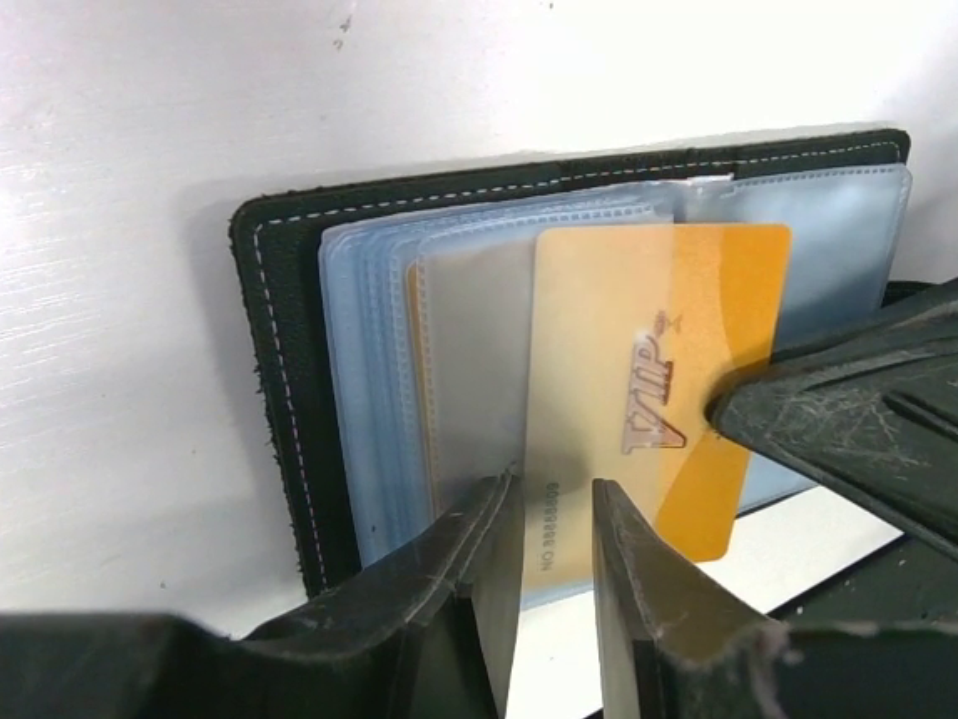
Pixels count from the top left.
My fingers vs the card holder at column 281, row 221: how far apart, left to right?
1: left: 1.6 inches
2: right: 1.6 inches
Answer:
1: left: 1.6 inches
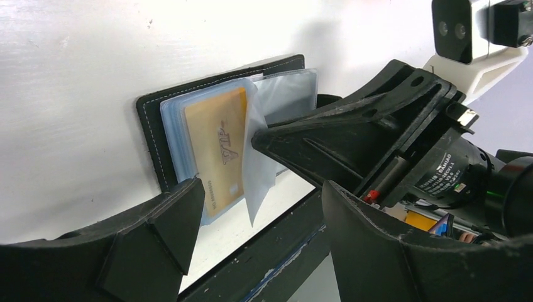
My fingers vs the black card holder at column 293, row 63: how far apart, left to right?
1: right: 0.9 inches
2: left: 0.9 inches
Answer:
1: right: 0.9 inches
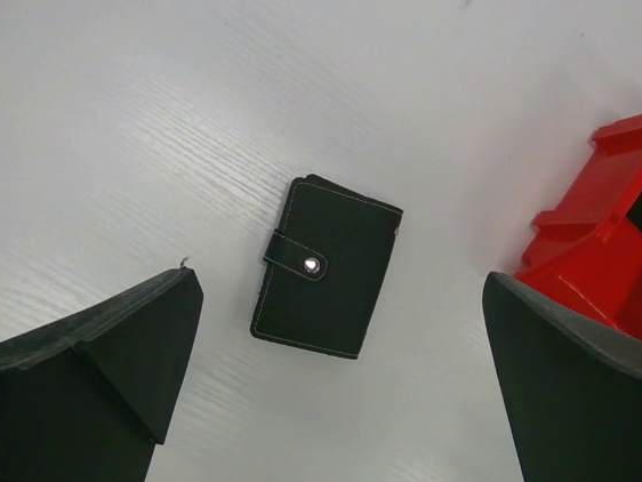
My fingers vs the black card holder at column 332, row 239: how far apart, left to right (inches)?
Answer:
left: 0.4 inches
